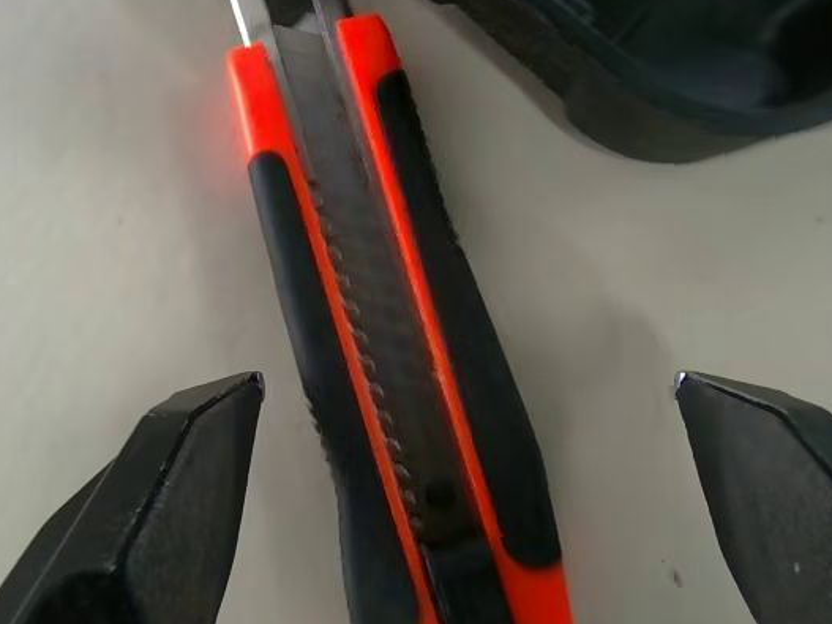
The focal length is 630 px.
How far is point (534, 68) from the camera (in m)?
0.10
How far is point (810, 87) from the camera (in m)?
0.10
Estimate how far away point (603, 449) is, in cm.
11.5
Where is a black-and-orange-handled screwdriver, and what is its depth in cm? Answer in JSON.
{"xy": [455, 580], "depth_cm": 9.9}
